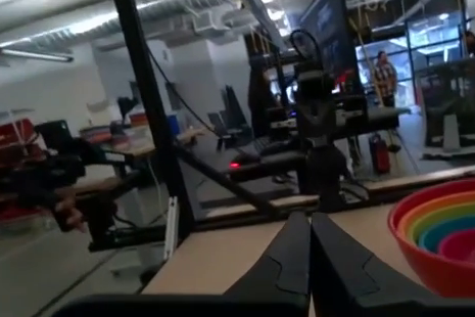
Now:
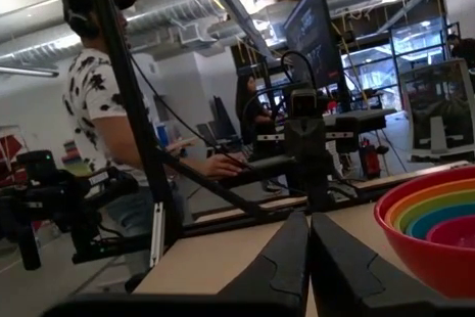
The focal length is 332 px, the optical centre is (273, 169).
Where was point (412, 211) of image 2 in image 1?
[424, 220]
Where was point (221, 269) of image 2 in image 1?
[233, 266]
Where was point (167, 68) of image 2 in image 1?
[179, 55]
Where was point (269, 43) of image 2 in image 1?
[282, 33]
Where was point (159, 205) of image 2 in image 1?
[174, 198]
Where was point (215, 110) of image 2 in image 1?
[226, 100]
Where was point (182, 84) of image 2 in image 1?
[194, 72]
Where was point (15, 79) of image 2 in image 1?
[31, 63]
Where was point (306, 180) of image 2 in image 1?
[319, 179]
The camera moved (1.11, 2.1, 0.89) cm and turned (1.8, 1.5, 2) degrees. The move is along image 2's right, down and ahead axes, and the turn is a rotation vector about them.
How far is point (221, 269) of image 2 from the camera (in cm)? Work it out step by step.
Same point in image 1: (233, 266)
Lens distortion: small
Without the rotation = (233, 266) rotated by (-1.8, -1.5, -2) degrees = (227, 279)
Disparity in y = 279 − 269 = 10 px
Pixels from centre = 279 − 169 = 110 px
Depth = (focal length × move down − pixels from centre × move ahead) / disparity = (332 × 2.1 − 110 × 0.89) / 10 = (697.2 − 97.9) / 10 = 599.3 / 10 = 59.9 cm
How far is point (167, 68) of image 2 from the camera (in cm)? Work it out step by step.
Same point in image 1: (179, 55)
Lens distortion: small
Without the rotation = (179, 55) rotated by (-1.8, -1.5, -2) degrees = (167, 69)
Disparity in y = 69 − 68 = 1 px, too small to triangulate
Depth by eye ≈ 503.8 cm
